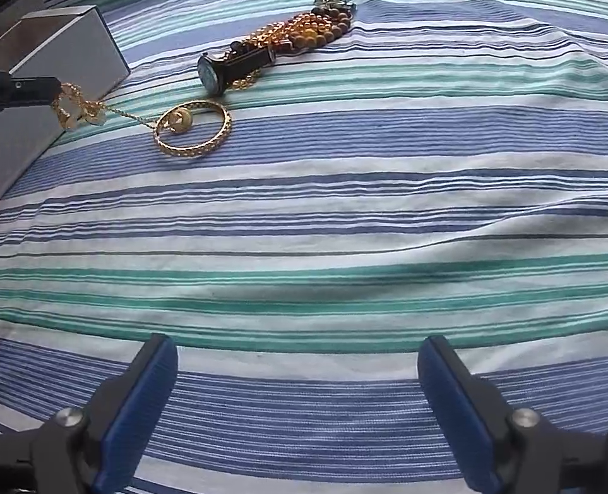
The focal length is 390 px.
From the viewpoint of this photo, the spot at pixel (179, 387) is 20 cm away.
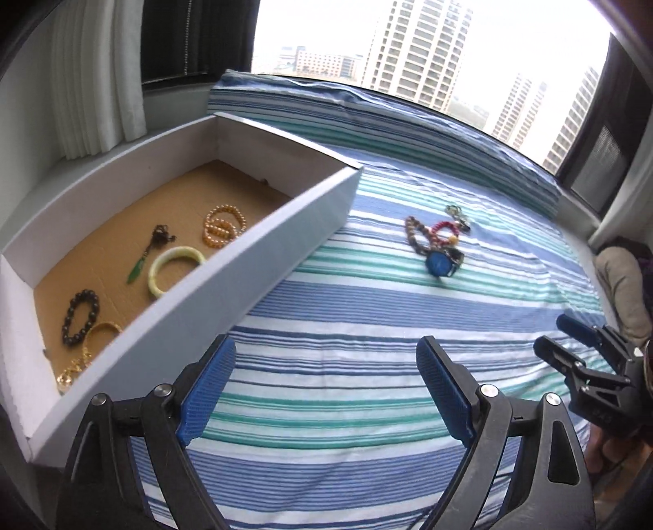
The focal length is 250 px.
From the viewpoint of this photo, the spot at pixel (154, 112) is 49 cm away.
